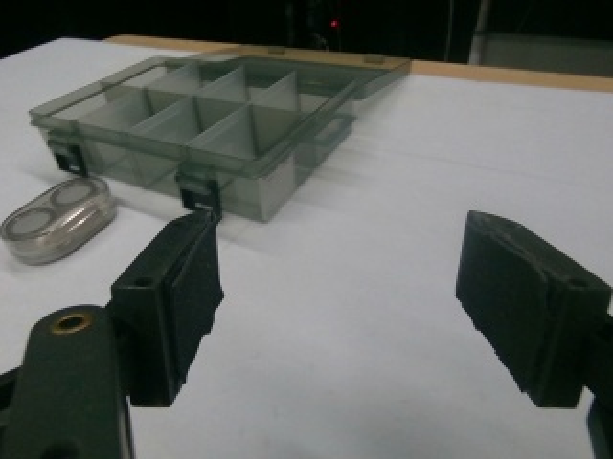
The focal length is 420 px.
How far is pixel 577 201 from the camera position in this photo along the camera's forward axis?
0.236 meters

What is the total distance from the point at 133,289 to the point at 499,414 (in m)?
0.136

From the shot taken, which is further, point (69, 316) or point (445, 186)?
point (445, 186)

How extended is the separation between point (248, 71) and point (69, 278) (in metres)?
0.205

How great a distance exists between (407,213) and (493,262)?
151 millimetres

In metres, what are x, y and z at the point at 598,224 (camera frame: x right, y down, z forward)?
(0.155, -0.003, 0.220)

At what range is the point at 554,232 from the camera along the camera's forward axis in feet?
0.712

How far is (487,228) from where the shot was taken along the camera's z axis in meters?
0.091

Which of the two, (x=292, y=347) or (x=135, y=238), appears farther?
(x=135, y=238)

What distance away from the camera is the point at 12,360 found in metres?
0.177

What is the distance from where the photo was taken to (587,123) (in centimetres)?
30.6

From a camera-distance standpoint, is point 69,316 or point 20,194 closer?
point 69,316

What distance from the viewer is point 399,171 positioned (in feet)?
0.893

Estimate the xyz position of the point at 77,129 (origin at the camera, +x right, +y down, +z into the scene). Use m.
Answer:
(-0.147, -0.065, 0.266)

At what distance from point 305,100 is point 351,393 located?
0.769ft

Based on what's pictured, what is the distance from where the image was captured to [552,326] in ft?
0.235

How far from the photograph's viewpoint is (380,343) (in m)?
0.172
